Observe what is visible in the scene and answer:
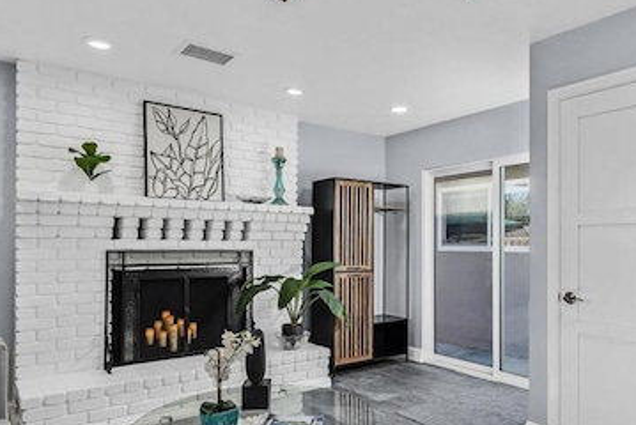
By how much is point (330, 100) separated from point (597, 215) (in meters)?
2.44

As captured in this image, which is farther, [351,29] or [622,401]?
[351,29]

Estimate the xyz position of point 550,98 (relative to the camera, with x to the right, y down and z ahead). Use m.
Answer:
(1.36, -0.66, 2.89)

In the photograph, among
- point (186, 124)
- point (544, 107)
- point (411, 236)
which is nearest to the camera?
point (544, 107)

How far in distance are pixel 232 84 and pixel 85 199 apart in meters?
1.34

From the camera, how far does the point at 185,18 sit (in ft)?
9.81

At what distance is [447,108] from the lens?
456 centimetres

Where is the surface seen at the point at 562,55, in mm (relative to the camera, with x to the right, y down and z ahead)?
(1411, -897, 2856)

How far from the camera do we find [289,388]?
9.22ft

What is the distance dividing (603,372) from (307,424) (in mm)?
1608

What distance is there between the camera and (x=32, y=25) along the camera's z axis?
3168mm

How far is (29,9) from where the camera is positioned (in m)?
2.97

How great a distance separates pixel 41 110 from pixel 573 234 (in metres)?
3.57

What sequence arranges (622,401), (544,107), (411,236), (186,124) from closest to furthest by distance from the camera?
(622,401) < (544,107) < (186,124) < (411,236)

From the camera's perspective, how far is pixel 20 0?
287cm

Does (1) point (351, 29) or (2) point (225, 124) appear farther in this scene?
(2) point (225, 124)

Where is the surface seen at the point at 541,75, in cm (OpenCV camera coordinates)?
(133, -81, 296)

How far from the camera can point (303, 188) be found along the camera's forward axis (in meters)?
5.12

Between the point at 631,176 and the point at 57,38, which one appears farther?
the point at 57,38

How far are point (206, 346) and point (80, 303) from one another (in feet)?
3.18

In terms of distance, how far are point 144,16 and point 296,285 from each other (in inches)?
86.0

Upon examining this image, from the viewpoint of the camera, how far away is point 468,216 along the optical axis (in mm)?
4896

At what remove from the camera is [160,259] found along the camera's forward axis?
4111 mm
